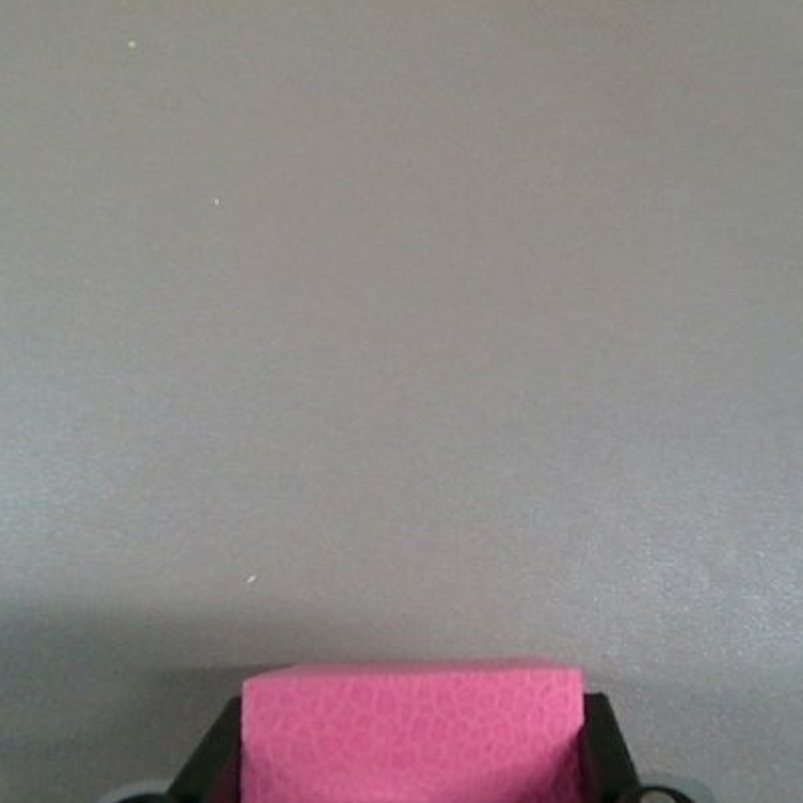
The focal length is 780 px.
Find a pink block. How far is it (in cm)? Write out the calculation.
Location: (414, 789)
Edge pixels: (243, 789), (579, 789)
Size in pixels = 579 - 243 = 336 px
Physical size ≈ 5.7 cm
Distance = focal length · physical size / size in pixels = 780 · 5.7 / 336 = 13.2 cm
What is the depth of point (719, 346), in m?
0.217
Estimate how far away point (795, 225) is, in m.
0.227
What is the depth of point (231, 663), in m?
0.192
